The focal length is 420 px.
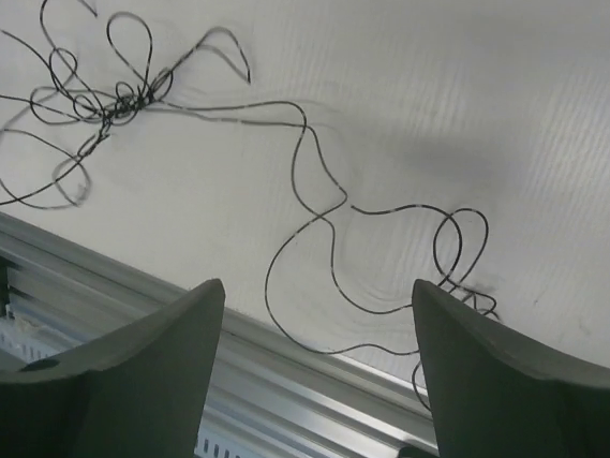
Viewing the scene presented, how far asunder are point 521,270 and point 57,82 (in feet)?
1.246

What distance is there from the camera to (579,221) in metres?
0.234

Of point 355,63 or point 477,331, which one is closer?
point 477,331

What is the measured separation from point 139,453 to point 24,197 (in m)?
0.402

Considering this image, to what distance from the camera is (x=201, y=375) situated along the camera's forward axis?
0.398 ft

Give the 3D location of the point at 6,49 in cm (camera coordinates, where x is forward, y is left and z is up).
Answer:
(36.1, 25.0, 15.0)

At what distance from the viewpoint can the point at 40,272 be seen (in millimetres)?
422

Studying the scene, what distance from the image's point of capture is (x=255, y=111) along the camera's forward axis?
0.292 metres

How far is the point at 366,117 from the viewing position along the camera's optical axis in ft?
0.870

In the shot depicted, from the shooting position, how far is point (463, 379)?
9.5 cm

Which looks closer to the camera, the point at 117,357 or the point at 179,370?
the point at 117,357

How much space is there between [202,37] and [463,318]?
27.0 centimetres

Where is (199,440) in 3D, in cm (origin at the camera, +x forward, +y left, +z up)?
(39.4, 10.0, -20.1)

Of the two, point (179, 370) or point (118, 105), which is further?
point (118, 105)

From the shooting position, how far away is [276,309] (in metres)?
0.327

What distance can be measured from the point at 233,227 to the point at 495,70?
0.673 ft

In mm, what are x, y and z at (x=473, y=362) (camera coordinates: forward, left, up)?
(89, -37, -29)

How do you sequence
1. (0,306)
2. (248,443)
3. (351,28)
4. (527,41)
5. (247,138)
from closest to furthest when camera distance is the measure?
(527,41) < (351,28) < (247,138) < (248,443) < (0,306)

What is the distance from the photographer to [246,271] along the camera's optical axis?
328mm

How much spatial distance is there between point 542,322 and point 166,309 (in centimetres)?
24.0

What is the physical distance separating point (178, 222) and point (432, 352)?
26.2cm

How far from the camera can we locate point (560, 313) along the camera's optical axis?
0.251 meters

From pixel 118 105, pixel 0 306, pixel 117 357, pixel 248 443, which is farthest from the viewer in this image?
pixel 0 306
